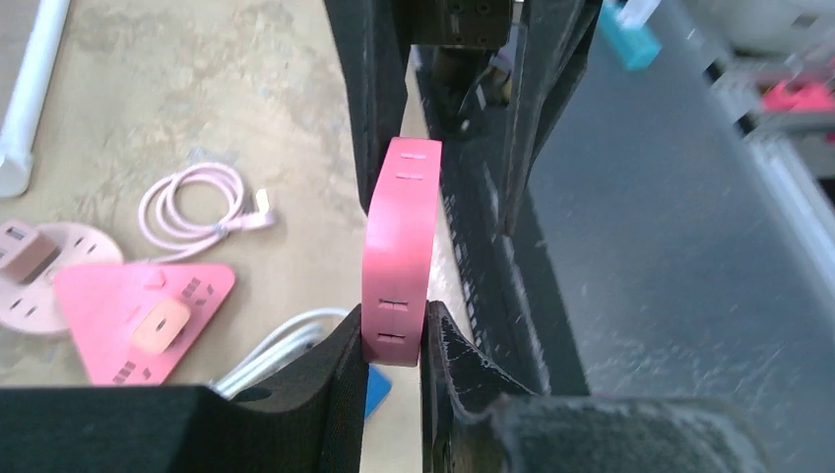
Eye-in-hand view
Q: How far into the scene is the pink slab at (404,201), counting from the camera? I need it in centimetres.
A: 11 centimetres
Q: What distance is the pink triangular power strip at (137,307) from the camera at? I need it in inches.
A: 14 inches
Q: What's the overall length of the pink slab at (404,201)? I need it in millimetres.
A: 68 millimetres
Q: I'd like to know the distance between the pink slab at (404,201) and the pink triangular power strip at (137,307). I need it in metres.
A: 0.35 metres
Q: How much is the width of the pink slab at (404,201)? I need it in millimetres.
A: 16 millimetres
